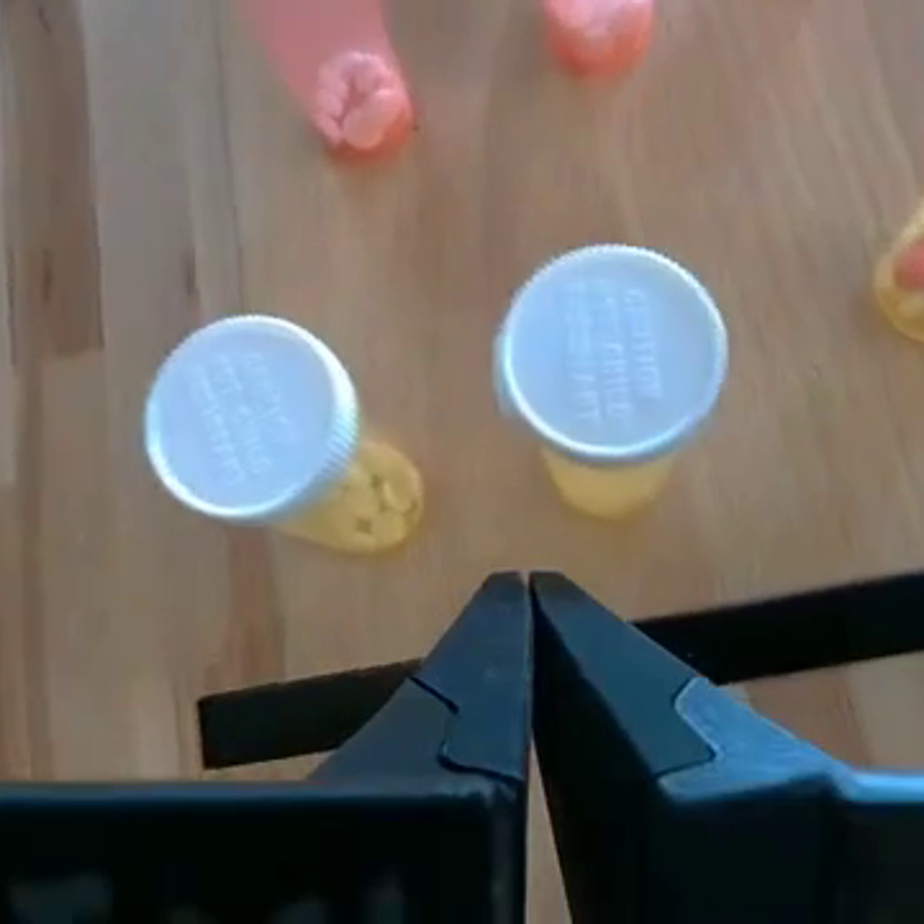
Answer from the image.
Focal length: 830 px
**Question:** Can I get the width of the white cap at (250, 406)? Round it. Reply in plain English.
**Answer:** Looks like 3 cm.

